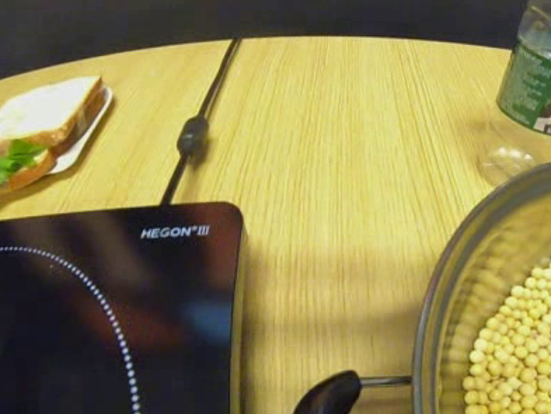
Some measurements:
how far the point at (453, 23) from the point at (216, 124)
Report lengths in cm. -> About 30.2 cm, straight-line.
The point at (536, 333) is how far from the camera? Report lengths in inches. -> Roughly 7.2 in.
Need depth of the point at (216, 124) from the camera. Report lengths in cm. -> Somewhere near 36.2 cm.
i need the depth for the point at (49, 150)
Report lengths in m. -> Depth: 0.322 m.
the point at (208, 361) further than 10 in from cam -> no
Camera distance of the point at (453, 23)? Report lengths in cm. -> Close to 44.4 cm.
